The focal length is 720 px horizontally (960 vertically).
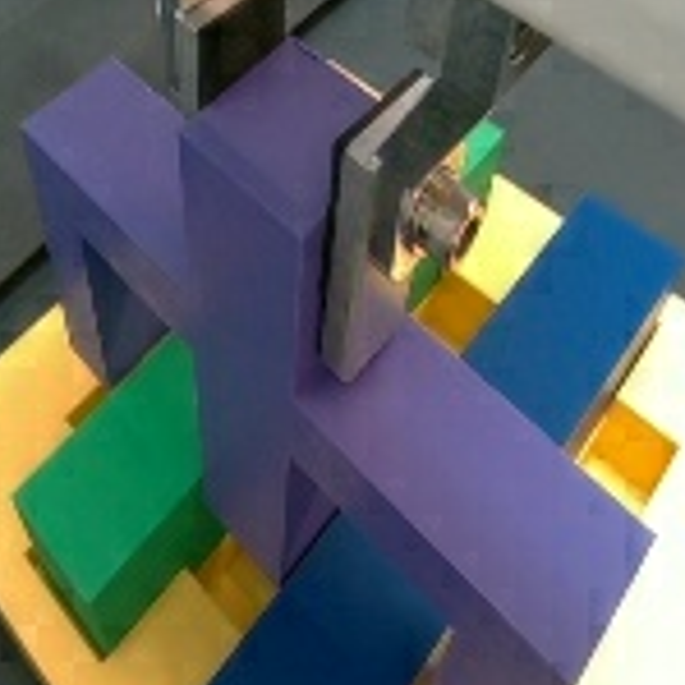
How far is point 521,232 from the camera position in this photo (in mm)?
300

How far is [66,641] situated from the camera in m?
0.202

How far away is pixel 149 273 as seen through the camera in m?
0.163

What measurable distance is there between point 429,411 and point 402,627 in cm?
5.8

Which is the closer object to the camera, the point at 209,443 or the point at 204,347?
the point at 204,347

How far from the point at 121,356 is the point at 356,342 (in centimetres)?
11.1

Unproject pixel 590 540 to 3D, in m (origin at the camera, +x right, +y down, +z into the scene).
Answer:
(0.045, 0.027, 0.137)

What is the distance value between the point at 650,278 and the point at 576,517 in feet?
0.434

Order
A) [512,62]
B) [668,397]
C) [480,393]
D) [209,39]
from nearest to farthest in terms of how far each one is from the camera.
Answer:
[512,62] → [209,39] → [480,393] → [668,397]

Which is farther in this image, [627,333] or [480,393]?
[627,333]

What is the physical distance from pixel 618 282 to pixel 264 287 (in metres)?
0.157

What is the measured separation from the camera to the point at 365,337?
0.454 feet

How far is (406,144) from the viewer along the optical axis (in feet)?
0.370

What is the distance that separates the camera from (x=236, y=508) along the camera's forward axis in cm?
18.9

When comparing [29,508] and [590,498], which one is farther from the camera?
[29,508]

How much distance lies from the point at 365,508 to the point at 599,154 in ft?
1.042

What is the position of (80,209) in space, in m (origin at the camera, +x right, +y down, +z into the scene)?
(-0.065, -0.025, 0.174)

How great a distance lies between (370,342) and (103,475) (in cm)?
9.9

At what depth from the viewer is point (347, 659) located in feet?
0.586

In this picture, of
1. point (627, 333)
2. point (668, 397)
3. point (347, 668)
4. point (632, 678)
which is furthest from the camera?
point (668, 397)

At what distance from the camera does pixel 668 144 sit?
420 mm

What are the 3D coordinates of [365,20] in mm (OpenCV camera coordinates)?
(13, -152, 471)

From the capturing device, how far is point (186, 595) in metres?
0.213
